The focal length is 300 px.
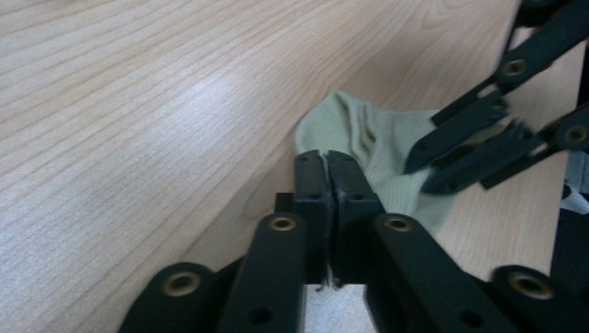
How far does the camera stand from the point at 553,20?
0.097m

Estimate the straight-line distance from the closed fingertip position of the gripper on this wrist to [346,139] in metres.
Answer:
0.029

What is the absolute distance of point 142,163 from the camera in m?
0.106

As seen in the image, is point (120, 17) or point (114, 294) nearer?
point (114, 294)

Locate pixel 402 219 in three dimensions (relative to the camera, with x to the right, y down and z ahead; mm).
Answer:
(25, 12, 70)

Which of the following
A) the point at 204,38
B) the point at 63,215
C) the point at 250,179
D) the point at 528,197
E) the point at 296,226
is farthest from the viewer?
the point at 528,197

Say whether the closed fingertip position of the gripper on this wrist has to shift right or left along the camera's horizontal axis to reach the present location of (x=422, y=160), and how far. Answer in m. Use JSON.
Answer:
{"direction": "right", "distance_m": 0.036}

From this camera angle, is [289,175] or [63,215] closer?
[63,215]

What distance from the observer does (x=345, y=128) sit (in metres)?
0.136

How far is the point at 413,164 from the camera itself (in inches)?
4.25

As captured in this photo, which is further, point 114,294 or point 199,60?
point 199,60

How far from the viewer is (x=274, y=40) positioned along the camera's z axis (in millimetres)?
154

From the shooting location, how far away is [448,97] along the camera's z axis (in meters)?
0.180

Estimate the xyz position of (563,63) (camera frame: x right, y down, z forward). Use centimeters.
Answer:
(23.1, -8.9, 25.8)

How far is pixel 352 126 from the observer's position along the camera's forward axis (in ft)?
0.443

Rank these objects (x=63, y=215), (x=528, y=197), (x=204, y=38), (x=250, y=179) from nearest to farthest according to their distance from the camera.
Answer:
(x=63, y=215) < (x=250, y=179) < (x=204, y=38) < (x=528, y=197)

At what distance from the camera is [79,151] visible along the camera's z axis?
0.101m

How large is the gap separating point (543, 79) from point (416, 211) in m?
0.203

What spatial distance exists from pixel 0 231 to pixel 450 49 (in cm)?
24.8

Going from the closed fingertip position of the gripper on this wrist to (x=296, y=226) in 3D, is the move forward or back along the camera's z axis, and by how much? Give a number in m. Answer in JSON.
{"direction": "back", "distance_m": 0.046}

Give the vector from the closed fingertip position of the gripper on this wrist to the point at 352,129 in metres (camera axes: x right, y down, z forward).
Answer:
(0.016, -0.024, 0.021)

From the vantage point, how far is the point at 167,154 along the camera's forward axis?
11.0cm

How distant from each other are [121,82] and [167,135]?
2.9cm

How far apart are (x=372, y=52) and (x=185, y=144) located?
0.405 ft

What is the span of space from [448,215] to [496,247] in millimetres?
29

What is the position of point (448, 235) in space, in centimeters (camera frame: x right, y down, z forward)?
(6.8, 3.0, 13.3)

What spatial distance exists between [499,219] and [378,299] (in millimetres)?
115
